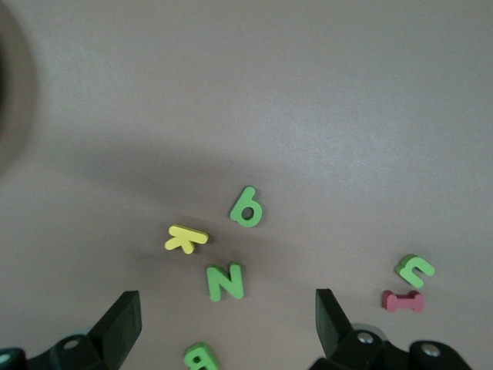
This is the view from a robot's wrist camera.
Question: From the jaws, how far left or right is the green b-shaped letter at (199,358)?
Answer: 3.4 centimeters to the left.

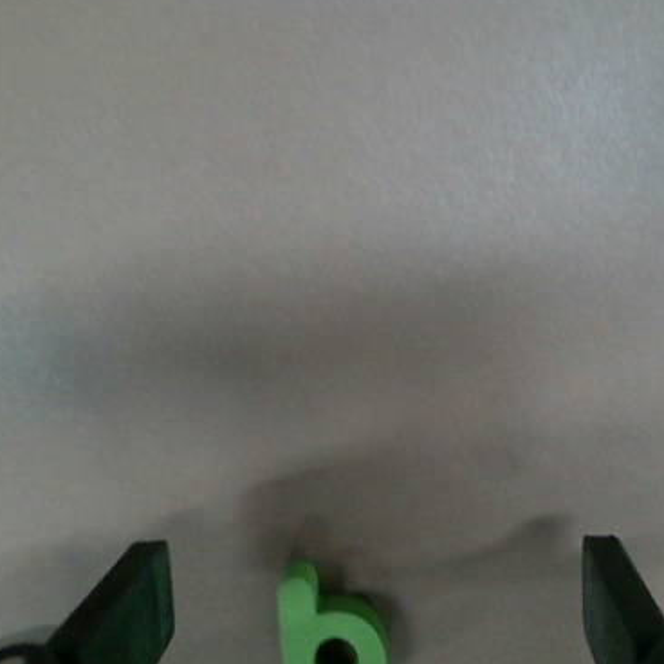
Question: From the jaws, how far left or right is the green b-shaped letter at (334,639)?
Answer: 1.1 centimeters to the left.

